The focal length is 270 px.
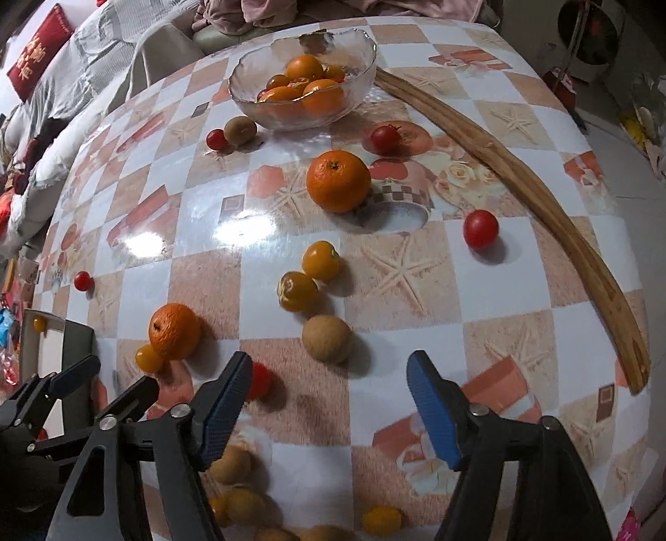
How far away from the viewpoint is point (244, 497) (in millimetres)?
107

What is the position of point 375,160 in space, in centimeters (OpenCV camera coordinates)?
(3.0, -7.8, 17.9)

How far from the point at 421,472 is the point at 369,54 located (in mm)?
295

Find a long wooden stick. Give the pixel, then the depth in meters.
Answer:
(533, 197), 0.138 meters

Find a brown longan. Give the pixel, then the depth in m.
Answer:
(328, 338), 0.125 m

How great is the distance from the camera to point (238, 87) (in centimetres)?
18.4

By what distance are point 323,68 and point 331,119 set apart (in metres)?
0.081

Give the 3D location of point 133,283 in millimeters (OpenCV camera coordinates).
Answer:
(-171, 8, 187)

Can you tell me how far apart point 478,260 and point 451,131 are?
3.96 inches

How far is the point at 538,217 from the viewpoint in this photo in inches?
5.72

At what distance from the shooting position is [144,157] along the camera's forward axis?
244mm

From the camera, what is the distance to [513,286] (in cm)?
13.6

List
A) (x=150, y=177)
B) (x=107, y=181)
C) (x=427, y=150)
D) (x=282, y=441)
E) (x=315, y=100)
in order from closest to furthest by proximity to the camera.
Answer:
(x=282, y=441) < (x=315, y=100) < (x=427, y=150) < (x=150, y=177) < (x=107, y=181)

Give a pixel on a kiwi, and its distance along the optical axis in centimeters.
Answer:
(239, 129), 19.1 centimeters

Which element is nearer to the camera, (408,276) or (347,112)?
(408,276)

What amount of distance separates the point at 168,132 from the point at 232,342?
0.266 metres

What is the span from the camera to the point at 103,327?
0.594 ft

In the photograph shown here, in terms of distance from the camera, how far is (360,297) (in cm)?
15.1

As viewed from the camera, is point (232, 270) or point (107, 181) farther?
point (107, 181)

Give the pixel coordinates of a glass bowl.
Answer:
[247, 96]

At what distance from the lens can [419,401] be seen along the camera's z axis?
3.78 inches
